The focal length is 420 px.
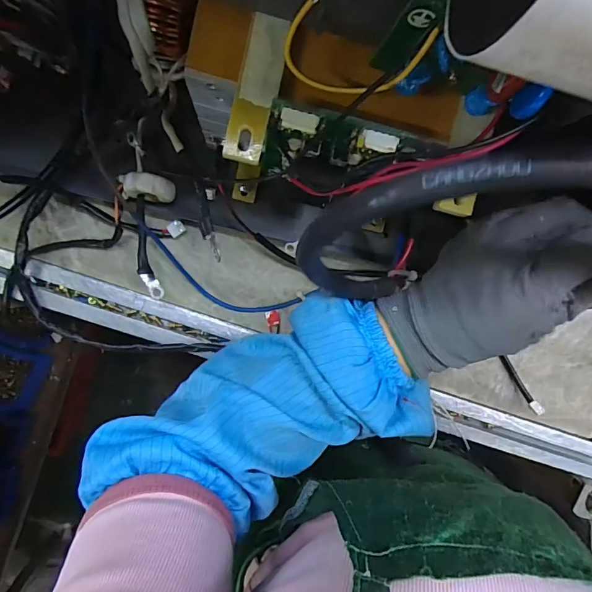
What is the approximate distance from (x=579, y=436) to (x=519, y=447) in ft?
0.243

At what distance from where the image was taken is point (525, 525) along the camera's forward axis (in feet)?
0.734

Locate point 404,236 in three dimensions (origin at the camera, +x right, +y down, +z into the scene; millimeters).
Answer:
(83, -46, 325)

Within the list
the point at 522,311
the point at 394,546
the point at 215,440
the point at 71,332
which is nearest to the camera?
the point at 394,546

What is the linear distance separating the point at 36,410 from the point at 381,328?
29.67 inches

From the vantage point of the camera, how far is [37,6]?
29.5cm

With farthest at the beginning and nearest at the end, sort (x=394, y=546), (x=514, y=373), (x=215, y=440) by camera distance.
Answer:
(x=514, y=373), (x=215, y=440), (x=394, y=546)

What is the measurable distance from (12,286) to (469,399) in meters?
0.470

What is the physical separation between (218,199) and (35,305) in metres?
0.198

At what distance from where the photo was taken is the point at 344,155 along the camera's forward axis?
26.6cm

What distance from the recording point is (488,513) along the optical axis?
0.221 m

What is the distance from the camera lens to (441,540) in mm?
195

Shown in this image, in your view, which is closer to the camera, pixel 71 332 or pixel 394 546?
pixel 394 546

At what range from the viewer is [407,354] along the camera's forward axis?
0.875 feet

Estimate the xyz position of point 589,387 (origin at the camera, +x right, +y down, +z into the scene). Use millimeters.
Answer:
(328, 103, 473)

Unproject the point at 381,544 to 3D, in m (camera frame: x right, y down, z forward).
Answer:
(0.039, 0.114, 0.194)

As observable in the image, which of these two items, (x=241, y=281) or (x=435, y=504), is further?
(x=241, y=281)

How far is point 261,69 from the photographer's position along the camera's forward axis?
0.227 metres

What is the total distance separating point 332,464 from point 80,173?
0.337 m

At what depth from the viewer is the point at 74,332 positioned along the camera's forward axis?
393 mm

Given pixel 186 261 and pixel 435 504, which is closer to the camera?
pixel 435 504

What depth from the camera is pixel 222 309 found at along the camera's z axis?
42.4cm

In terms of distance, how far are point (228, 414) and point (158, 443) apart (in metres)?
0.042
